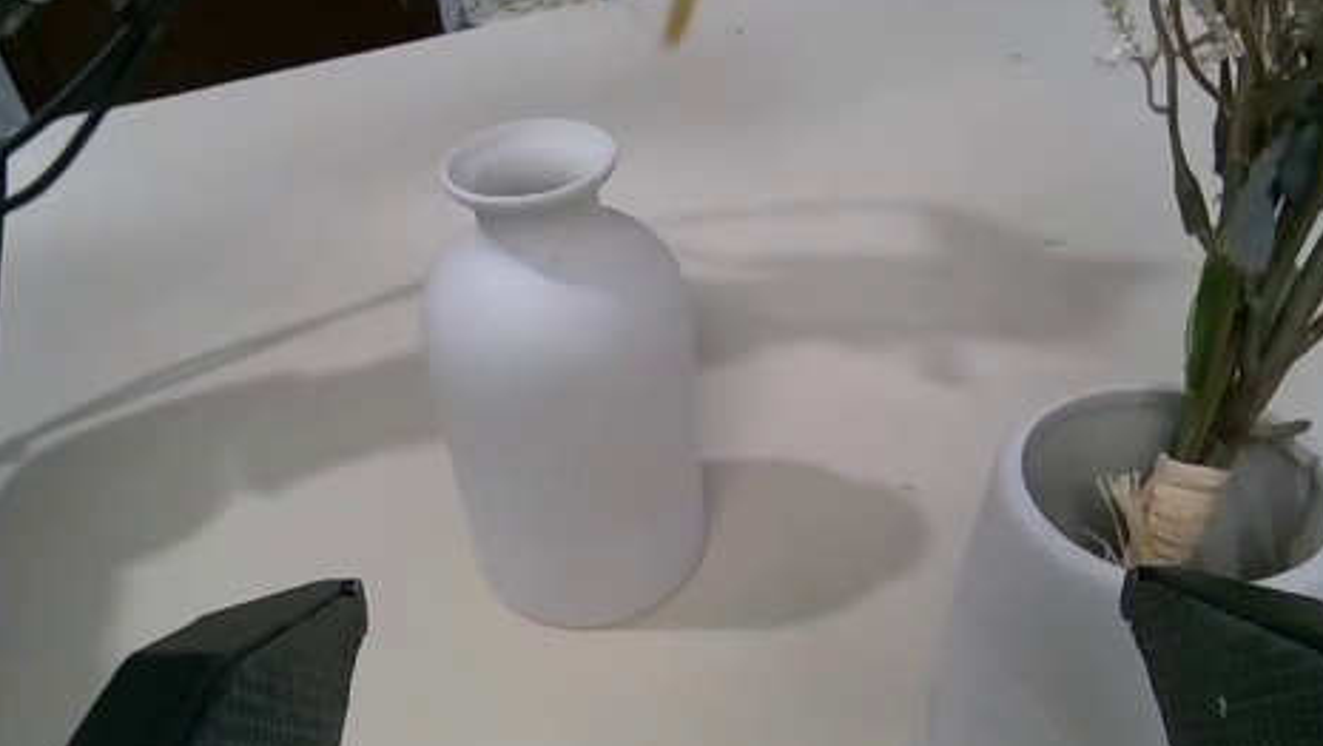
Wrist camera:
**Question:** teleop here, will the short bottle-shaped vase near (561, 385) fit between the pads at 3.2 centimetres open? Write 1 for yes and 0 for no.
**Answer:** 0

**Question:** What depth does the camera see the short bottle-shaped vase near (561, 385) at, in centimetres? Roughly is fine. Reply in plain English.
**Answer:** The z-distance from the camera to the short bottle-shaped vase near (561, 385) is 29 centimetres.

